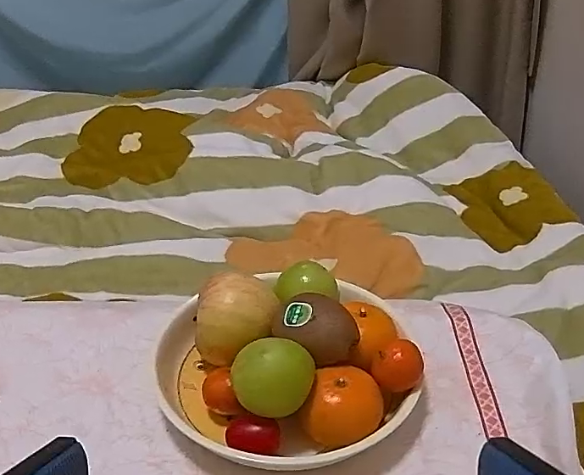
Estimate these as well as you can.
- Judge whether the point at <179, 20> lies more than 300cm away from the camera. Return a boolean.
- False
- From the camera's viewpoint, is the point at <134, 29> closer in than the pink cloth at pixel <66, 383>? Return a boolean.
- False
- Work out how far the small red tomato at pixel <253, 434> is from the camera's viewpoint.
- 40.0cm.
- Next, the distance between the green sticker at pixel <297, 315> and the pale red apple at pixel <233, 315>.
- 4.9cm.
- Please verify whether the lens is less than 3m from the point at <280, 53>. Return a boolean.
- True
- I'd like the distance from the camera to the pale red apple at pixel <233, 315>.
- 44.5cm.
